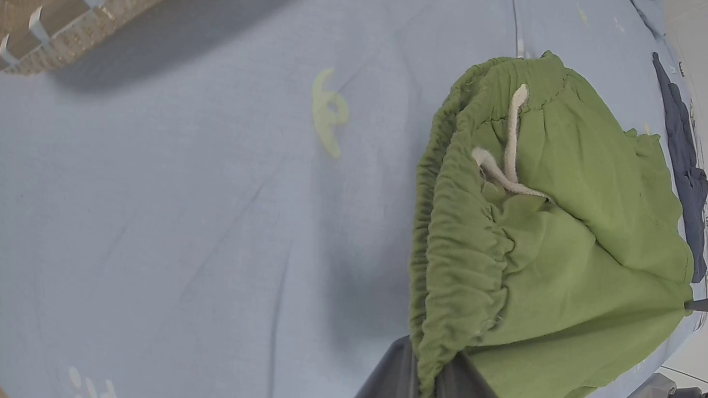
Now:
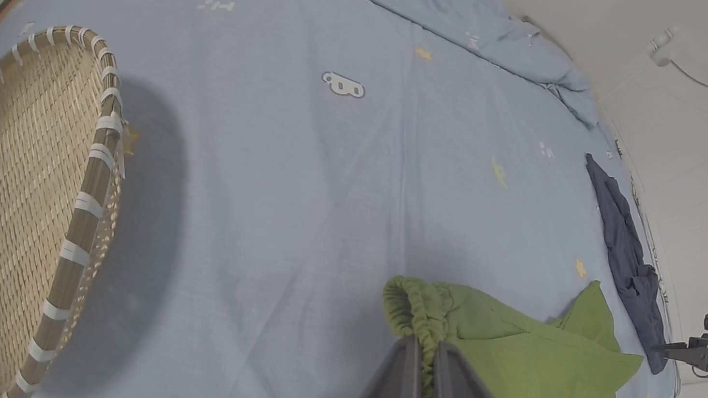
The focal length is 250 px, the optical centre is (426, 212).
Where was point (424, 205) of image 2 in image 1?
[529, 2]
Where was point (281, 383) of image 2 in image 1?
[419, 65]
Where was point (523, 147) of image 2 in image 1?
[600, 11]
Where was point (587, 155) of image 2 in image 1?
[654, 53]
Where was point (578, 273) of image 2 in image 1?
[644, 129]
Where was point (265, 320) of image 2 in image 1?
[410, 16]
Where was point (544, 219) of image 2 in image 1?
[619, 69]
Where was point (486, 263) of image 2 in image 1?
[578, 66]
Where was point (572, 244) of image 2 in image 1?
[641, 105]
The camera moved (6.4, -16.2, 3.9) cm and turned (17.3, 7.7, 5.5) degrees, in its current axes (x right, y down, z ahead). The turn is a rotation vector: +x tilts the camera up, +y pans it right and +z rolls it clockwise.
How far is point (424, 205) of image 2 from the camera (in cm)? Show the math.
Same point in image 1: (529, 2)
Lens distortion: too large to triangulate
Depth by eye ~ 25.6 cm
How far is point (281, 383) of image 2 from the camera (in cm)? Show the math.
Same point in image 1: (419, 65)
Lens distortion: too large to triangulate
Depth by eye ~ 13.4 cm
